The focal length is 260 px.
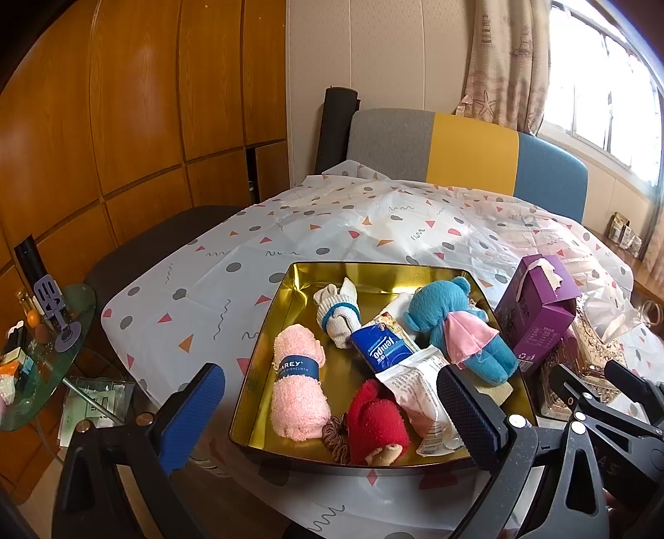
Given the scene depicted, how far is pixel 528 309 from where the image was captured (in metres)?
0.226

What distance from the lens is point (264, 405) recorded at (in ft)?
0.803

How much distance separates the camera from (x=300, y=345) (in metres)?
0.268

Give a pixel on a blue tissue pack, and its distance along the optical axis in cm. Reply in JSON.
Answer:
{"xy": [382, 348], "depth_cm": 25.7}

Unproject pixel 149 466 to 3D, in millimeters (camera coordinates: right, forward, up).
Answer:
(-48, 42, -47)

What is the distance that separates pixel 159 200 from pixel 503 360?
1092 millimetres

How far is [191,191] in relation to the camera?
3.010 feet

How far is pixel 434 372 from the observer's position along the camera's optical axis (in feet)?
0.710

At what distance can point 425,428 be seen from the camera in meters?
0.194

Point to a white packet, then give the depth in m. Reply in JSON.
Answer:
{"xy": [415, 386], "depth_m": 0.211}

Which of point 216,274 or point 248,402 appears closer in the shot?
point 248,402

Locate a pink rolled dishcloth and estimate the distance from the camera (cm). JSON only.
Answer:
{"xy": [297, 386], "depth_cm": 22.3}

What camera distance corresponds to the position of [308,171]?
1.473 meters

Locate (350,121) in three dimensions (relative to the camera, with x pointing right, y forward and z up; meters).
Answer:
(0.100, 1.044, 0.816)

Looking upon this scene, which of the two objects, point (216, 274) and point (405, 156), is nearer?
point (216, 274)

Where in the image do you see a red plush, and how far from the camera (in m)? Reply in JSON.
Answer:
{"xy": [374, 419], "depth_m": 0.188}

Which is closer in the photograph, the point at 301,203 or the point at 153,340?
the point at 153,340

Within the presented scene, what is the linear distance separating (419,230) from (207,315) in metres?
0.481

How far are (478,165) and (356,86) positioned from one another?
779 millimetres

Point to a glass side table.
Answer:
[50, 365]

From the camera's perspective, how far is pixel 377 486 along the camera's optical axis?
17.7 centimetres

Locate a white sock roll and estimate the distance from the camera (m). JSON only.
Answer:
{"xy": [336, 311], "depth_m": 0.284}

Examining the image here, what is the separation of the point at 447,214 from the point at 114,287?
0.870 m
